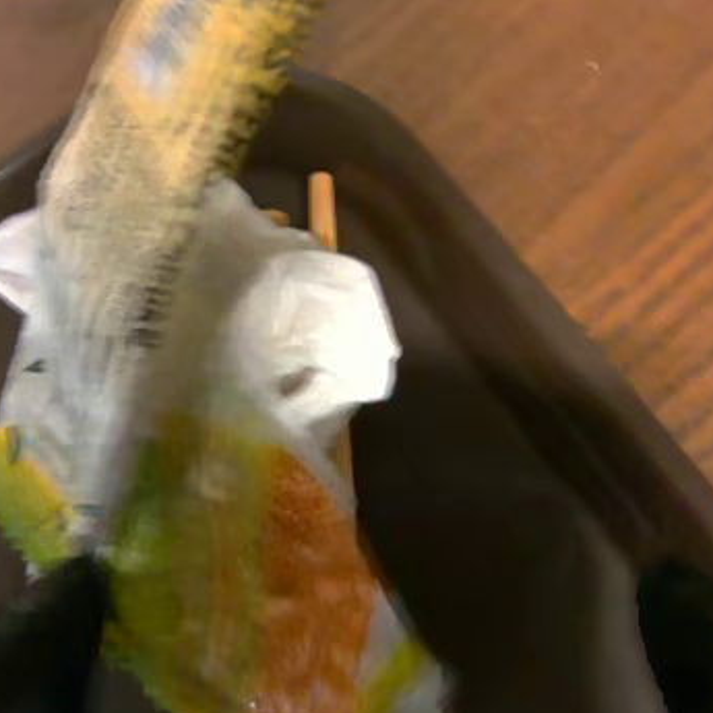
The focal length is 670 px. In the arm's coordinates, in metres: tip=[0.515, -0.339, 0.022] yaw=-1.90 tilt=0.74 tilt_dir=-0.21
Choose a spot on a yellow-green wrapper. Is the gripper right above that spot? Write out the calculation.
Yellow-green wrapper: pixel (205, 507)
Spot straight below the gripper: (368, 591)
Offset right in the image ≈ -0.018 m
Offset up in the image ≈ 0.011 m
Image right, in the arm's axes = (cos(yaw), sin(yaw)) = (cos(-1.90), sin(-1.90)) = (-0.323, -0.946)
Image up, in the arm's axes = (-sin(yaw), cos(yaw)) = (0.946, -0.323)
Move = offset right * image right + offset up * image up = -0.018 * (-0.323, -0.946) + 0.011 * (0.946, -0.323) = (0.016, 0.013) m
Target = tip + move = (0.515, -0.339) + (0.016, 0.013) = (0.531, -0.326) m
Length of the move = sqrt(0.016^2 + 0.013^2) = 0.021 m
Lined up (within 0.02 m)? 0.021 >= 0.02, so no
